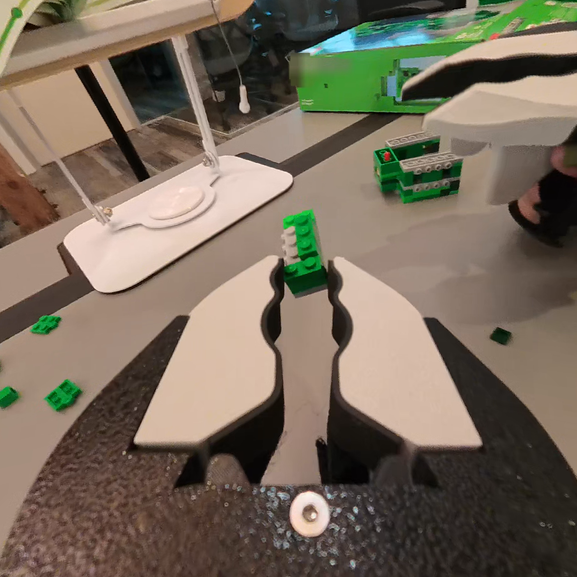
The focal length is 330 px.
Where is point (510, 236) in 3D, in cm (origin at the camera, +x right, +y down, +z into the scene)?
(16.2, -3.7, 23.1)

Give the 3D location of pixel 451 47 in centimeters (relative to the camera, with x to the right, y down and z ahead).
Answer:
(18.1, -26.6, 35.2)

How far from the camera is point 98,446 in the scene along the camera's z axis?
0.06 metres

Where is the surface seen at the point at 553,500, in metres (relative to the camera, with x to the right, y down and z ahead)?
(0.044, 0.035, 0.053)

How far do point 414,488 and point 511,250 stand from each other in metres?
0.23

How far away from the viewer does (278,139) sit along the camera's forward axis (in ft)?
1.54

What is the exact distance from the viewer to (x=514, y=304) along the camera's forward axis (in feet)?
0.63

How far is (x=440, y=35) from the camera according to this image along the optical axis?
0.38 m

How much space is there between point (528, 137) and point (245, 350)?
141mm

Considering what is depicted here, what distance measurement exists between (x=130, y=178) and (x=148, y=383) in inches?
105.71

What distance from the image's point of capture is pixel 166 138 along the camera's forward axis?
2.88 metres

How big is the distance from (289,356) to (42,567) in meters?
0.16

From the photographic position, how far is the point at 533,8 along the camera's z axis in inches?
15.49

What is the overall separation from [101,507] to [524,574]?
6.3 cm

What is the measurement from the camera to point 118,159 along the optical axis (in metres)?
2.78

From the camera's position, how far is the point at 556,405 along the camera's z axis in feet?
0.49

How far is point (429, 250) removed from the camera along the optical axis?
24.1 centimetres
